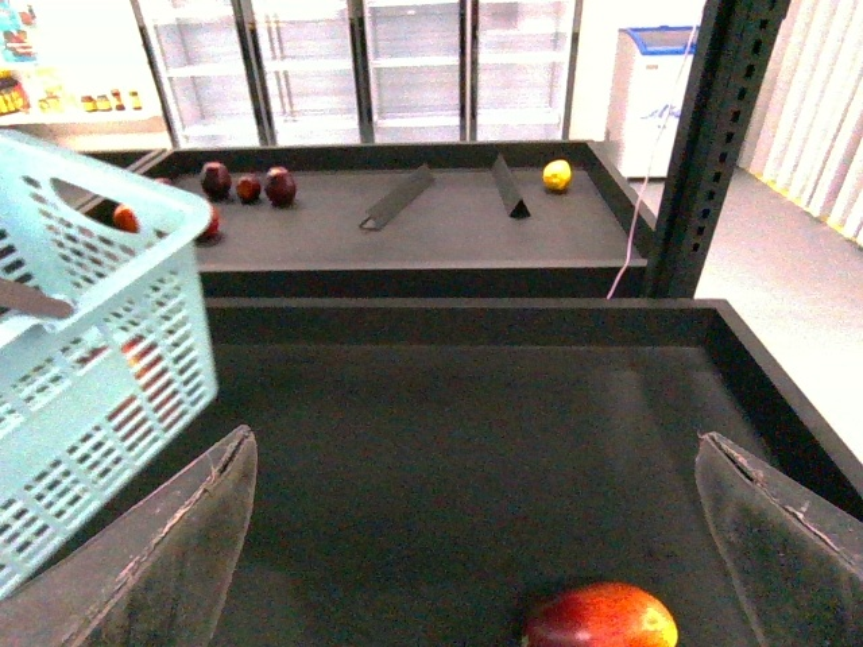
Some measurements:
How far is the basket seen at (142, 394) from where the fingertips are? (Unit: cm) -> About 39.0 centimetres.
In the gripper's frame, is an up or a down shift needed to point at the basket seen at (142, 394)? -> Go down.
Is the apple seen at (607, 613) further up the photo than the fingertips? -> No.
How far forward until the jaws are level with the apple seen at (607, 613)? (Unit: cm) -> 17.0 centimetres or so.
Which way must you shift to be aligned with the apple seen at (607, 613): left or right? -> From what I can see, right.
